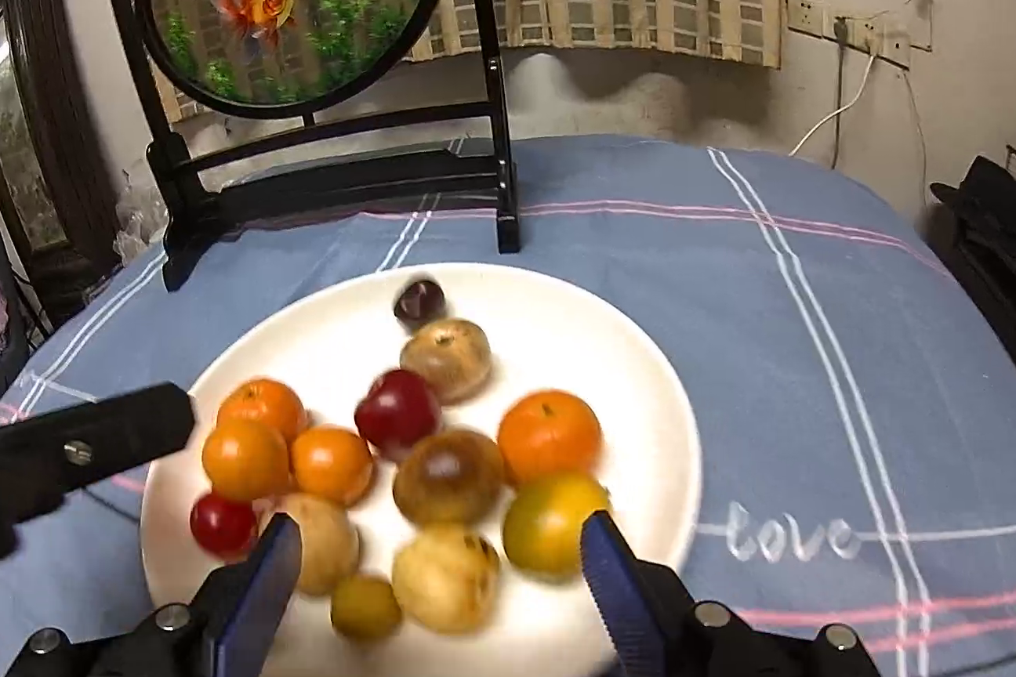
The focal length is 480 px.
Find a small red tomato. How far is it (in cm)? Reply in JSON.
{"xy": [225, 529], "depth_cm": 18.5}
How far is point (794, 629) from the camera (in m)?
0.133
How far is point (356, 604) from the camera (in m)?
0.157
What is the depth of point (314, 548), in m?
0.167
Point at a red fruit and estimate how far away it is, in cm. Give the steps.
Location: (400, 409)
Opposite edges: (369, 441), (427, 383)
Size in the image = √((427 - 369)² + (441 - 383)²) = 82 px
True size ≈ 3.6 cm
Distance = focal length × true size / size in the image = 480 × 3.6 / 82 = 21.1 cm
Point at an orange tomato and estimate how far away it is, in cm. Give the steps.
Location: (330, 458)
Opposite edges: (291, 448), (371, 477)
Size in the image = √((371 - 291)² + (477 - 448)²) = 85 px
True size ≈ 3.7 cm
Distance = focal length × true size / size in the image = 480 × 3.7 / 85 = 20.9 cm
